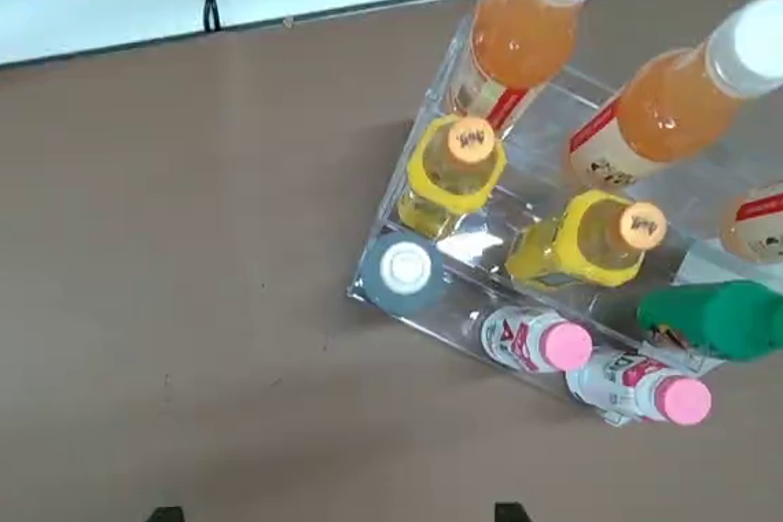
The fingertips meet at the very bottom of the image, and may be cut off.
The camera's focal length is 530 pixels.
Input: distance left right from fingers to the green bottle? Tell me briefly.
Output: Looks like 28.3cm right.
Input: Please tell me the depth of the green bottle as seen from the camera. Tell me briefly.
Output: Estimated at 40.0cm.
